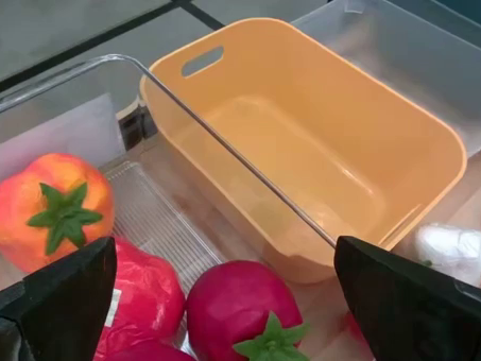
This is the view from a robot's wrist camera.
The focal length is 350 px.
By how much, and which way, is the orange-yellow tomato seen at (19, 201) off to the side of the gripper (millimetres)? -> Should be 113 mm left.
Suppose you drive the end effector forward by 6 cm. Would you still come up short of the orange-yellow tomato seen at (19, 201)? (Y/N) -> Y
